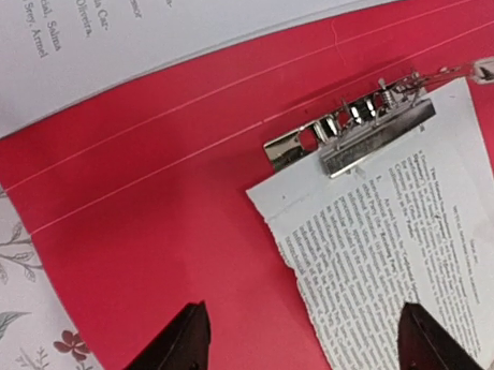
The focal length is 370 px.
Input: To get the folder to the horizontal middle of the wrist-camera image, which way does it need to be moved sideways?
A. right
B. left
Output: A.
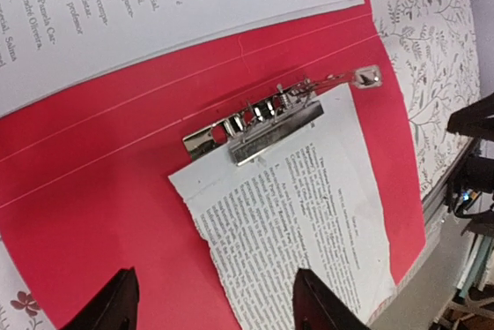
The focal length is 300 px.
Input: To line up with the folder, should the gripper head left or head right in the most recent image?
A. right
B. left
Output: B.
